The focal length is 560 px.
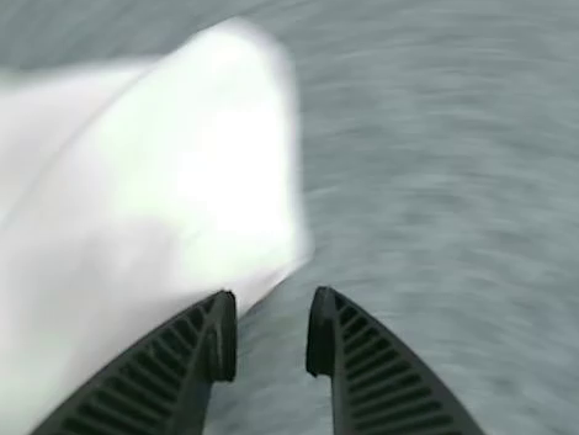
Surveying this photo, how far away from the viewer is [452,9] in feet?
0.748

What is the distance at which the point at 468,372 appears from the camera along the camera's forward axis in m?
0.177

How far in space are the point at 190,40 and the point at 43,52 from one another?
6.7 cm

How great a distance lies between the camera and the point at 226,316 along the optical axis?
12.4cm

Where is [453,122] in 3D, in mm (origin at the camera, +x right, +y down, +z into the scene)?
(62, -36, 209)

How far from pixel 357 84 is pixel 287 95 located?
2.8 centimetres

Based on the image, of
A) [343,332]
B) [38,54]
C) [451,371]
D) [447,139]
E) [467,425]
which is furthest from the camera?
[38,54]

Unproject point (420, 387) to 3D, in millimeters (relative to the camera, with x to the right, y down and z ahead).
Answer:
(22, 29, 95)

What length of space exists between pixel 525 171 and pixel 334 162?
2.67 inches

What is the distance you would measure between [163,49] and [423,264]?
5.55 inches

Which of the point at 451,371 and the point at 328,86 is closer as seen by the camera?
the point at 451,371

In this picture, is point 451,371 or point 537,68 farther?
point 537,68

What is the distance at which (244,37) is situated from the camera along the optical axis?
232 millimetres

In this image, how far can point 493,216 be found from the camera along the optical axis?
0.638ft

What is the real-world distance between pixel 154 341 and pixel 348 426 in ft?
0.138

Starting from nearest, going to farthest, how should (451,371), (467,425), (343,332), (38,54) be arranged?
(467,425), (343,332), (451,371), (38,54)

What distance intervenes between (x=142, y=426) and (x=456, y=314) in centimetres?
12.3

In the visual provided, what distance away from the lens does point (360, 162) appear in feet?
0.682

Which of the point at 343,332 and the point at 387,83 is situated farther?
the point at 387,83

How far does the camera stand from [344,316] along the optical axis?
12.0 centimetres

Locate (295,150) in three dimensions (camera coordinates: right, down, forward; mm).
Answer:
(2, -25, 213)

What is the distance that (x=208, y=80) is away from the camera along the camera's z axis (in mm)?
219

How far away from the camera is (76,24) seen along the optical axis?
25.1cm
